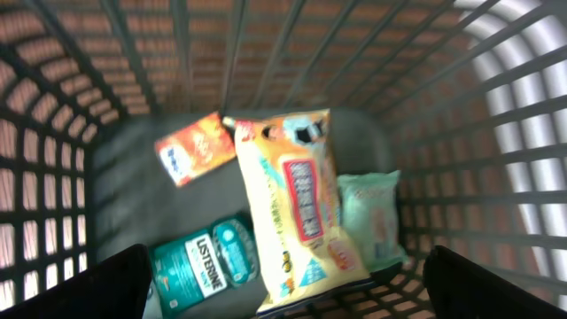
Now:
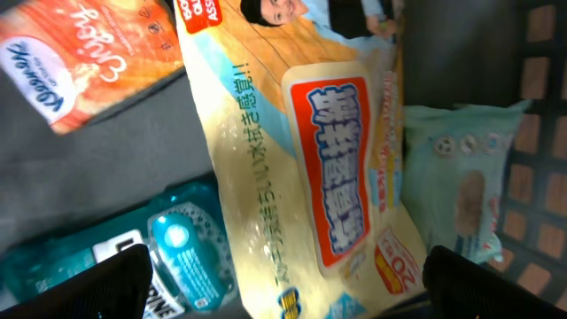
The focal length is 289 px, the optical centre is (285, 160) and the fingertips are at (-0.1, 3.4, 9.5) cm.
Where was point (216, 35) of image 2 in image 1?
[252, 143]
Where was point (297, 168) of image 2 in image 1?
[286, 194]
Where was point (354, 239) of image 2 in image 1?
[315, 233]
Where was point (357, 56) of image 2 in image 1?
[309, 151]
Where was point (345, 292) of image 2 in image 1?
[313, 258]
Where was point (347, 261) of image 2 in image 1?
[312, 242]
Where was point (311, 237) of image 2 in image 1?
[294, 225]
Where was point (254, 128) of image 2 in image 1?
[268, 177]
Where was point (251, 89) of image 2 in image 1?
[266, 162]
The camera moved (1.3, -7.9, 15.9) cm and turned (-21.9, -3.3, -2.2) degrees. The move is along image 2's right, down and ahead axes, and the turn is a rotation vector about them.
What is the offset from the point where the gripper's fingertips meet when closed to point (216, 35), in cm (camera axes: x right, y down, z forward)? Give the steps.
Match in image 1: (252, 143)
Lens distortion: small
Corrected for the turn = (252, 143) rotated by (21.9, 3.3, 2.2) degrees = (269, 23)
Disparity in x = 269 - 216 = 53 px
Pixels from centre = 269 - 285 = -16 px
Depth = (focal length × move right - pixels from centre × move ahead) / disparity = (289 × 1.3 - (-16) × 15.9) / 53 = (375.7 - (-254.4)) / 53 = 630.1 / 53 = 11.9 cm
Right of the camera = (x - centre x) × depth / focal length = (216 - 285) × 11.9 / 289 = -2.8 cm
Down from the camera = (y - centre y) × depth / focal length = (35 - 160) × 11.9 / 289 = -5.1 cm
Offset = (right, down, depth) - fingertips = (-2.8, -5.1, 11.9) - (-0.1, 3.4, 9.5) = (-2.7, -8.5, 2.4) cm
Is that point where the fingertips would close? no
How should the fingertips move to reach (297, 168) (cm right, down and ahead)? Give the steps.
Match in image 1: (286, 194)
Lens distortion: small
Corrected for the turn = (286, 194) rotated by (21.9, 3.3, 2.2) degrees = (304, 82)
Disparity in y = 82 - 168 = -86 px
Pixels from centre = 82 - 160 = -78 px
Depth = (focal length × move down - pixels from centre × move ahead) / disparity = (289 × (-7.9) - (-78) × 15.9) / (-86) = (-2283.1 - (-1240.2)) / (-86) = -1042.9 / (-86) = 12.1 cm
Right of the camera = (x - centre x) × depth / focal length = (297 - 285) × 12.1 / 289 = 0.5 cm
Down from the camera = (y - centre y) × depth / focal length = (168 - 160) × 12.1 / 289 = 0.3 cm
Offset = (right, down, depth) - fingertips = (0.5, 0.3, 12.1) - (-0.1, 3.4, 9.5) = (0.6, -3.1, 2.6) cm
Is that point where the fingertips would close? no
